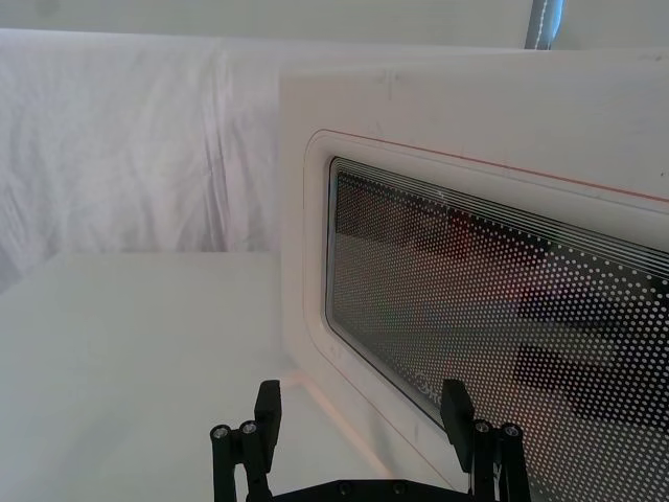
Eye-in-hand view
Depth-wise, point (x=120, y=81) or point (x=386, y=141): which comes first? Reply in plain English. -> Point (x=386, y=141), by the look of it.
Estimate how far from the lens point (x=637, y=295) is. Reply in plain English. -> That's 14.0 cm.
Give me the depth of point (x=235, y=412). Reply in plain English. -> Roughly 33.6 cm from the viewpoint.
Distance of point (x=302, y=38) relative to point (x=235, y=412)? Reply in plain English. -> Around 73.5 cm, point to point.
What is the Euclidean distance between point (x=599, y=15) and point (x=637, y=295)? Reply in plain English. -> It's about 97.3 cm.
